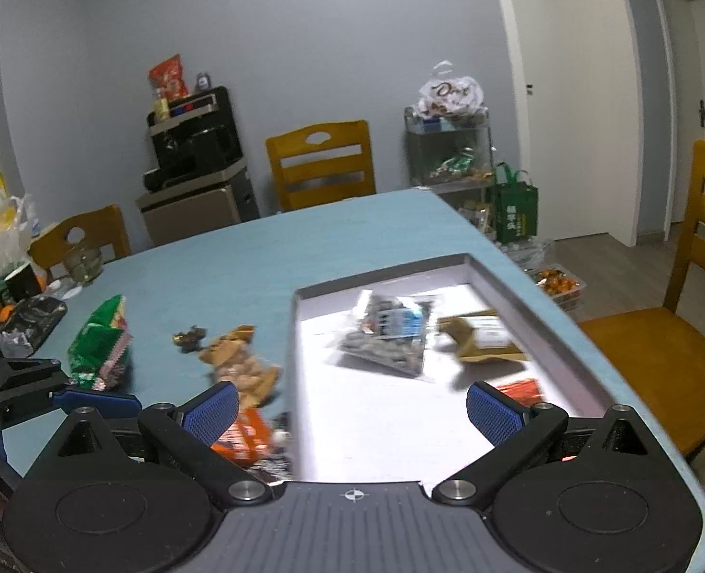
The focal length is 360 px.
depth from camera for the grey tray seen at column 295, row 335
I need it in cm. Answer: 31.3 centimetres
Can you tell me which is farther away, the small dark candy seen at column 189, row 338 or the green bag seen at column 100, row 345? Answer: the small dark candy
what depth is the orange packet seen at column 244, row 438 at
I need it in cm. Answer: 22.9 centimetres
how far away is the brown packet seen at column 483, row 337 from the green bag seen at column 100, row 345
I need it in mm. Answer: 354 millimetres
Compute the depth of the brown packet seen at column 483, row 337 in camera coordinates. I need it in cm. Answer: 25.0 centimetres
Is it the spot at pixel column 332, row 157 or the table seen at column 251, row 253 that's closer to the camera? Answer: the table seen at column 251, row 253
